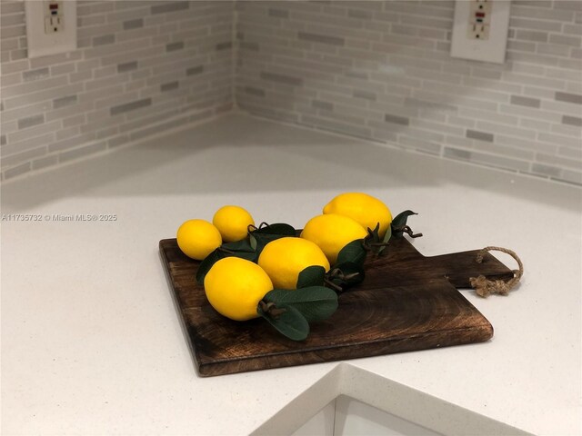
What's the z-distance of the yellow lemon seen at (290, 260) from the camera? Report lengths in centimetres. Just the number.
139.4
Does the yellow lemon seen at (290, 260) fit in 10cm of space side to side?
yes
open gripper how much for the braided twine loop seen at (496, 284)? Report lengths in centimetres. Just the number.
5.7
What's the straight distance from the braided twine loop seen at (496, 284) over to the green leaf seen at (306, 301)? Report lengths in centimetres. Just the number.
26.4
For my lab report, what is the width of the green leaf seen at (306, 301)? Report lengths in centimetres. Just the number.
3.4
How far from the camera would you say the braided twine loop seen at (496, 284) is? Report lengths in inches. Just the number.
58.3
